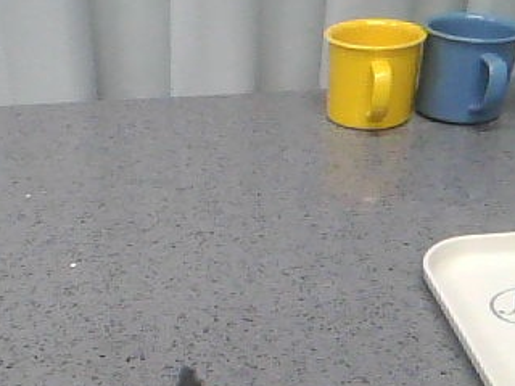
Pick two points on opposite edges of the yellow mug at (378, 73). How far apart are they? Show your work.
Physical size ≈ 6.5 cm
Opposite edges: (330, 73), (417, 73)
Size in pixels = 417 - 330 = 87 px
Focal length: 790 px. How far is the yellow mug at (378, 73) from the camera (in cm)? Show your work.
Distance = focal length × physical size / size in pixels = 790 × 6.5 / 87 = 59.0 cm
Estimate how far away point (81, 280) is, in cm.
45.5
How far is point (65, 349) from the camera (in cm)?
40.0
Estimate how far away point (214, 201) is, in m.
0.53
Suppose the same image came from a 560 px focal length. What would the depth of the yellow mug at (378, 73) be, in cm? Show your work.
Distance = focal length × physical size / size in pixels = 560 × 6.5 / 87 = 41.8 cm
